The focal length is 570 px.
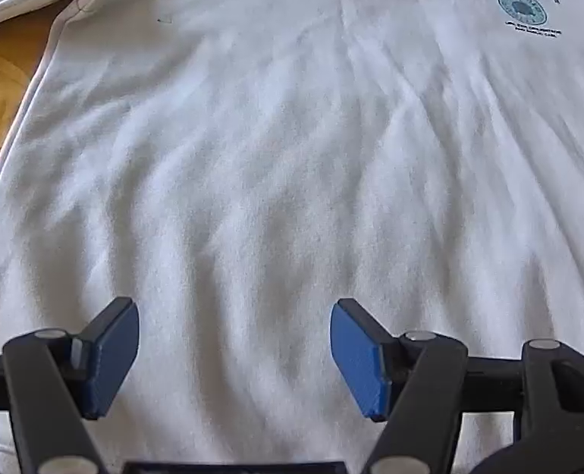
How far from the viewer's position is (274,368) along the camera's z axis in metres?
0.236

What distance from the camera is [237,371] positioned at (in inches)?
9.12

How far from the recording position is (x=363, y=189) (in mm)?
299

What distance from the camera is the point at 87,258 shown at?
0.790 feet

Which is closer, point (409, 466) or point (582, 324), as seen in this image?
point (409, 466)

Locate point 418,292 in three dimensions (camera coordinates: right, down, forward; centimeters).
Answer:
(6.1, 2.7, 27.3)

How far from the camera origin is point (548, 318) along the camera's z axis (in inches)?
10.83

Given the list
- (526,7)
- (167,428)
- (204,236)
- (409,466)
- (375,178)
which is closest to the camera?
(409,466)

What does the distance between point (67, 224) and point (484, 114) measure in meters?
0.263

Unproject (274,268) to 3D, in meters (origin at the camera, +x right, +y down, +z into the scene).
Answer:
(-0.008, 0.014, 0.262)

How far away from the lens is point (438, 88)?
1.183ft

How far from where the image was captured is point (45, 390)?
7.9 centimetres

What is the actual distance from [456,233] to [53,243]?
202mm

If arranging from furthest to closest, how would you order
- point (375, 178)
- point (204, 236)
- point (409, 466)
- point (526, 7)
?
point (526, 7) > point (375, 178) > point (204, 236) > point (409, 466)

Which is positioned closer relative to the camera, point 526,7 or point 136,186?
point 136,186

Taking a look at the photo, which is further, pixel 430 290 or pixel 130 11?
pixel 130 11

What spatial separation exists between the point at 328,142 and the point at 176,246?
0.358 ft

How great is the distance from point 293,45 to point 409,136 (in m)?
0.101

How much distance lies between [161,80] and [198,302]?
0.491ft

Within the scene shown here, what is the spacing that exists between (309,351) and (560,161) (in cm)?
21.6

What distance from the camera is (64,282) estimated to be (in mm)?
230

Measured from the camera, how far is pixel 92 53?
0.326m

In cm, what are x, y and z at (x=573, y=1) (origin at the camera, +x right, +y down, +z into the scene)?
(27.8, -21.8, 47.1)
